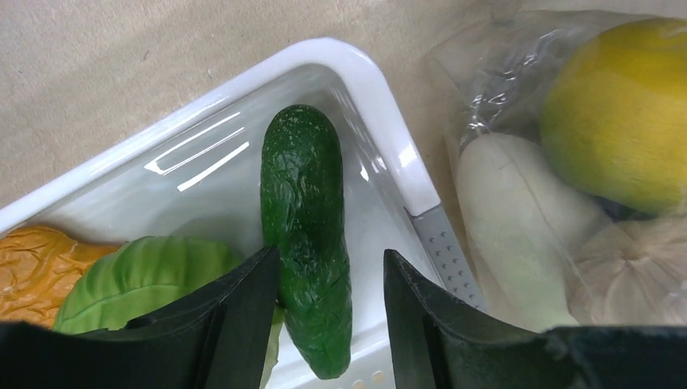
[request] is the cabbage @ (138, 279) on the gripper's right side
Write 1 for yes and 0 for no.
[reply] 0
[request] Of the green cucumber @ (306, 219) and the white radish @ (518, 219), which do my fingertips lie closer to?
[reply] the green cucumber
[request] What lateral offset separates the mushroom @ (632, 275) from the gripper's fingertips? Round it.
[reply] right: 9 cm
